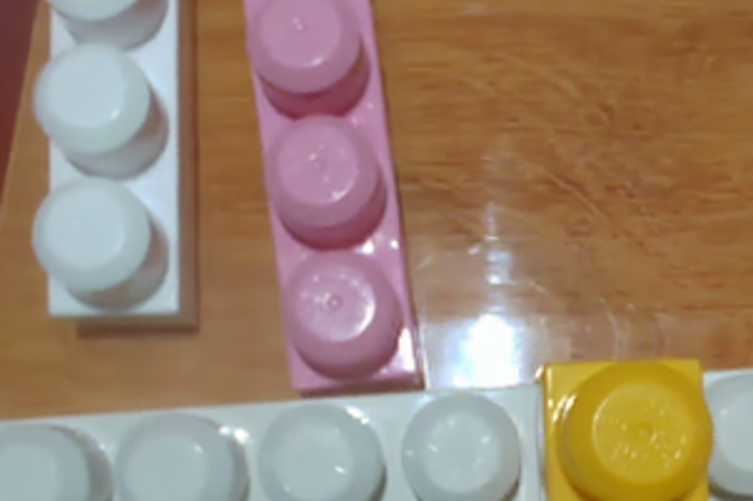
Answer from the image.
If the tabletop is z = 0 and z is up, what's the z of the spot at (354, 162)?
4cm
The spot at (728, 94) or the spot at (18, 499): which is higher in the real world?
the spot at (18, 499)
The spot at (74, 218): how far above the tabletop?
4cm
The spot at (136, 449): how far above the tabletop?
4cm
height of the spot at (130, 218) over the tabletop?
4cm
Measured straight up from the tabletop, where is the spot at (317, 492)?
4cm
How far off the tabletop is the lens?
28cm
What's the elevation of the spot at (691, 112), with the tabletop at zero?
0cm
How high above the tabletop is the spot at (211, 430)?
4cm
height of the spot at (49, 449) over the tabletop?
4cm
